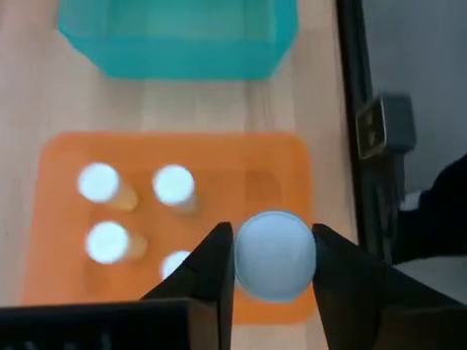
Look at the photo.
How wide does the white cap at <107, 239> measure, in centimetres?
~2.7 cm
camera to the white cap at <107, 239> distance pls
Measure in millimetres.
~213 mm
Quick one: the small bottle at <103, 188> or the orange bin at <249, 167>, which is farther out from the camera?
the orange bin
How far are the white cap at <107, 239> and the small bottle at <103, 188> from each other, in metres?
~0.035 m
